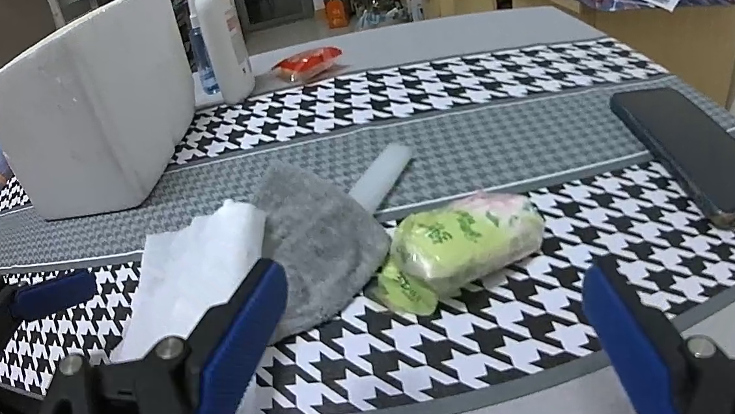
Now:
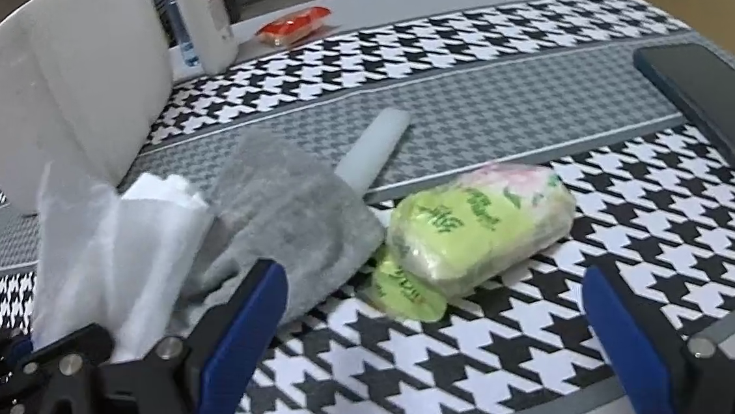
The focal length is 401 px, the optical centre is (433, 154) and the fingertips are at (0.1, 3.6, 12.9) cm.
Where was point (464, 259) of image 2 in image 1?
[452, 263]
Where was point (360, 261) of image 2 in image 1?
[375, 265]
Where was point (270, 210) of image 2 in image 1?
[301, 231]
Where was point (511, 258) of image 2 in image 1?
[490, 266]
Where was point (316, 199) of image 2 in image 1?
[337, 218]
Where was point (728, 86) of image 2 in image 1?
[692, 126]
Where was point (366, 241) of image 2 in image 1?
[379, 250]
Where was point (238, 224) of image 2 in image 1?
[273, 244]
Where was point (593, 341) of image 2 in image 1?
[556, 333]
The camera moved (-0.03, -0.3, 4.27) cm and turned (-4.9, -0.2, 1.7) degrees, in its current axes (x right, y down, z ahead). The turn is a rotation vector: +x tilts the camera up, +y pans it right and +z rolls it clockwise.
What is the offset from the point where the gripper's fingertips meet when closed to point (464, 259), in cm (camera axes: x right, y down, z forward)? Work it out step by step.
Same point in image 1: (452, 263)
Lens distortion: small
Corrected for the turn = (452, 263) rotated by (4.9, 0.2, -1.7) degrees = (456, 226)
Parallax in y = 226 − 259 = -33 px
Pixels from centre = 226 − 154 = 72 px
Depth = (focal length × move down − pixels from centre × move ahead) ÷ parallax = (401 × (-0.3) − 72 × 4.27) ÷ (-33) = (-120.3 − 307.44) ÷ (-33) = -427.74 ÷ (-33) = 13.0 cm
Right of the camera = (x − centre x) × depth ÷ focal length = (464 − 433) × 13.0 ÷ 401 = 1.0 cm
Down from the camera = (y − centre y) × depth ÷ focal length = (259 − 154) × 13.0 ÷ 401 = 3.4 cm
From the fingertips = (right, down, depth) − fingertips = (1.0, 3.4, 13.0) − (0.1, 3.6, 12.9) = (0.9, -0.2, 0.1) cm
Between the fingers? yes
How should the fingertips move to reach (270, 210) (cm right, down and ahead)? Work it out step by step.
Same point in image 1: (301, 231)
Lens distortion: small
Corrected for the turn = (301, 231) rotated by (4.9, 0.2, -1.7) degrees = (306, 200)
Parallax in x = 306 − 270 = 36 px
Pixels from centre = 306 − 433 = -127 px
Depth = (focal length × move right − pixels from centre × move ahead) ÷ parallax = (401 × (-0.03) − (-127) × 4.27) ÷ 36 = (-12.03 − (-542.29)) ÷ 36 = 530.26 ÷ 36 = 14.7 cm
Right of the camera ≈ -6.4 cm
Down from the camera ≈ 2.2 cm
From the fingertips = (right, down, depth) − fingertips = (-6.4, 2.2, 14.7) − (0.1, 3.6, 12.9) = (-6.5, -1.4, 1.8) cm
Between the fingers? no
